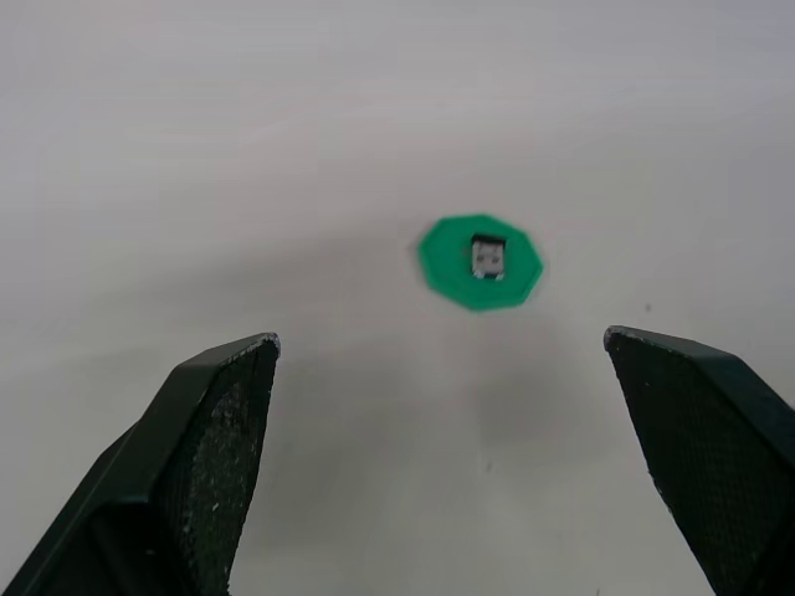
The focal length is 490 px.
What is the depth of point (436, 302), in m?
0.18
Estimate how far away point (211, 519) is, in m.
0.07
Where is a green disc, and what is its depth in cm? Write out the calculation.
Location: (447, 263)
Edges: (427, 235), (532, 287)
Span in pixels = sqrt((532 - 427)^2 + (287 - 235)^2) = 117 px
Real span: about 4.9 cm
Distance from the camera = focal length * real span / span in pixels = 490 * 4.9 / 117 = 20.5 cm
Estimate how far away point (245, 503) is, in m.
0.08
